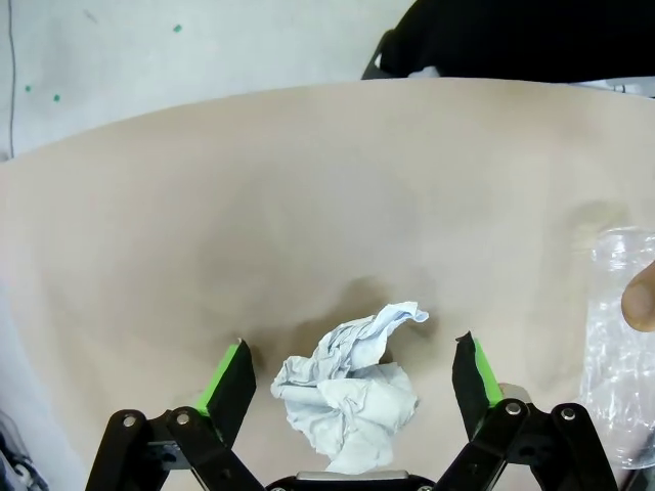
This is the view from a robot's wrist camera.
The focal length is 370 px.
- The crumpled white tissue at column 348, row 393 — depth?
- Around 12.5 centimeters.
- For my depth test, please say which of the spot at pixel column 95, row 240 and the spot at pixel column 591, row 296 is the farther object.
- The spot at pixel column 591, row 296 is farther.
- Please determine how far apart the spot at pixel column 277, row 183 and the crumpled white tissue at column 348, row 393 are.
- It comes to 8.0 centimeters.
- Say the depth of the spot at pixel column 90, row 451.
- It's 14.8 centimeters away.
